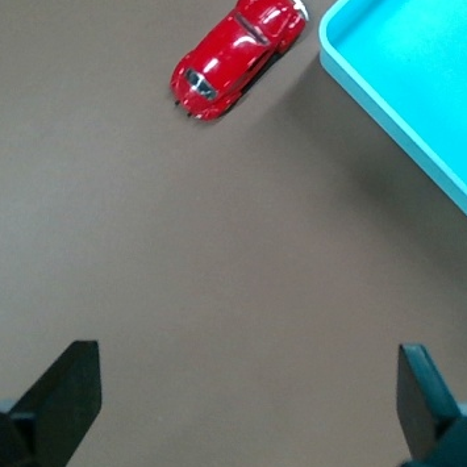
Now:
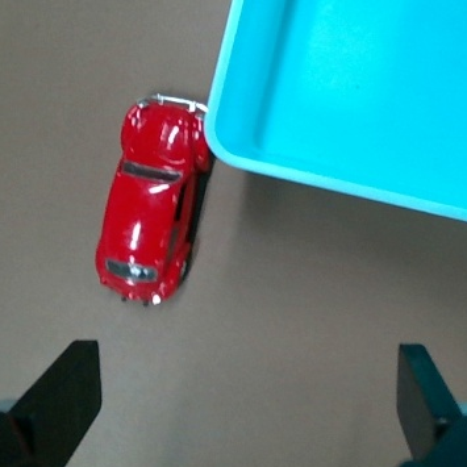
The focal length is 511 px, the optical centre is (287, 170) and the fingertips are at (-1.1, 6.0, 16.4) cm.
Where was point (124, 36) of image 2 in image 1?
out of view
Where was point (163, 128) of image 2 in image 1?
[270, 7]
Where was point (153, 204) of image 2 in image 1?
[239, 51]
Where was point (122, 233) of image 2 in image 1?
[209, 57]
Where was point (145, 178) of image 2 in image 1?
[246, 31]
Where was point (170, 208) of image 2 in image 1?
[248, 60]
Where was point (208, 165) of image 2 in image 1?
[285, 50]
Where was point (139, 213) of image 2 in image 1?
[227, 51]
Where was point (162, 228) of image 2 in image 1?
[233, 71]
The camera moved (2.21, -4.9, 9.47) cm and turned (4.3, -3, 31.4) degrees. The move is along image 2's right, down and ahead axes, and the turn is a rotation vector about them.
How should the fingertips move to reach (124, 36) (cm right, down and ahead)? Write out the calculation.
Same point in image 1: out of view, so can't triangulate
Depth ≈ 28.5 cm
Right of the camera = (x - centre x) · depth / focal length = (124 - 287) · 28.5 / 511 = -9.1 cm
Down from the camera = (y - centre y) · depth / focal length = (36 - 170) · 28.5 / 511 = -7.5 cm
From the fingertips = (right, down, depth) - fingertips = (-9.1, -7.5, 28.5) - (-1.1, 6.0, 16.4) = (-8.0, -13.5, 12.1) cm
Is that point where the fingertips would close? no
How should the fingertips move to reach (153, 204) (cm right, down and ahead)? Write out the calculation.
Same point in image 1: (239, 51)
Lens distortion: small
Corrected for the turn = (239, 51) rotated by (-4.3, 3, -31.4) degrees = (221, 124)
Shift in y = 124 - 204 = -80 px
Pixels from centre = 124 - 170 = -46 px
Depth = (focal length · move down - pixels from centre · move ahead) / shift = (511 · (-4.9) - (-46) · 9.47) / (-80) = (-2503.9 - (-435.62)) / (-80) = -2068.28 / (-80) = 25.9 cm
Right of the camera = (x - centre x) · depth / focal length = (153 - 287) · 25.9 / 511 = -6.8 cm
Down from the camera = (y - centre y) · depth / focal length = (204 - 170) · 25.9 / 511 = 1.7 cm
From the fingertips = (right, down, depth) - fingertips = (-6.8, 1.7, 25.9) - (-1.1, 6.0, 16.4) = (-5.7, -4.3, 9.5) cm
Is that point where the fingertips would close? no
